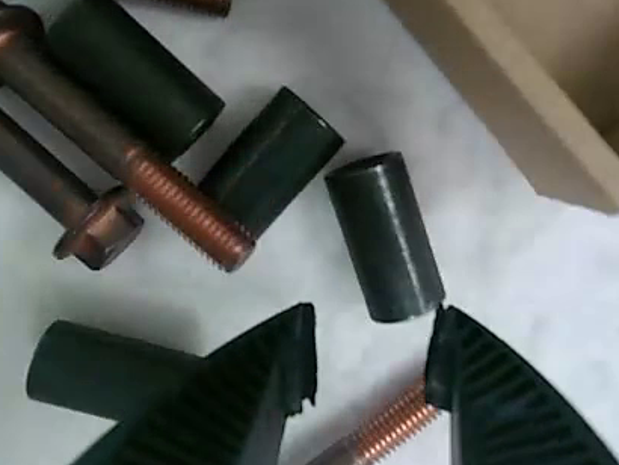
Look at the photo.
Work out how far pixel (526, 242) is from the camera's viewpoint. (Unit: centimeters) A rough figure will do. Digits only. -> 16
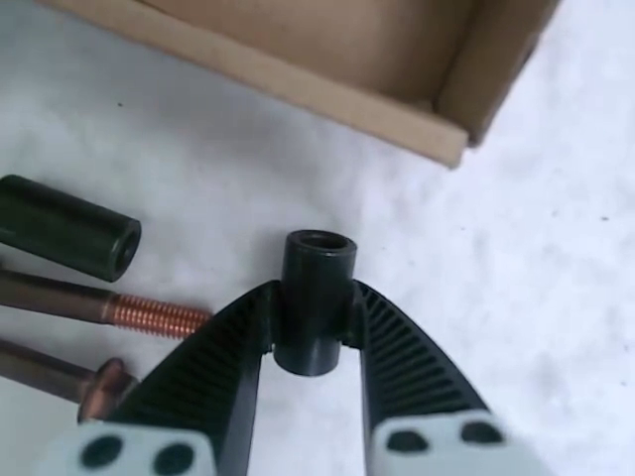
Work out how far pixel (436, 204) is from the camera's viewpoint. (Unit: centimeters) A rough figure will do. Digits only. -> 12
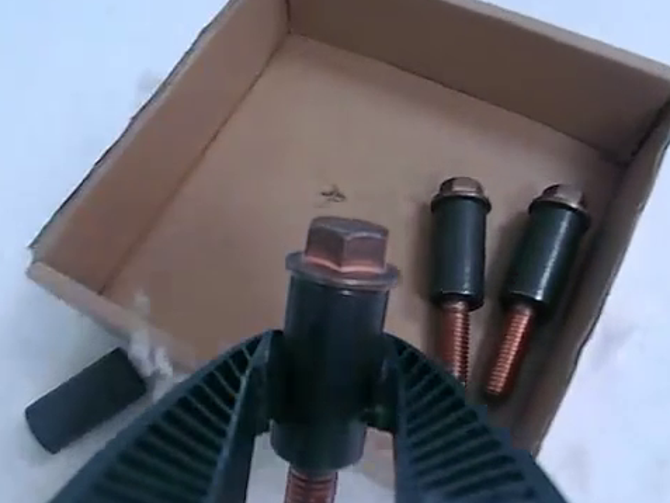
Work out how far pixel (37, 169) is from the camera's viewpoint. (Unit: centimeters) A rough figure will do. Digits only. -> 26
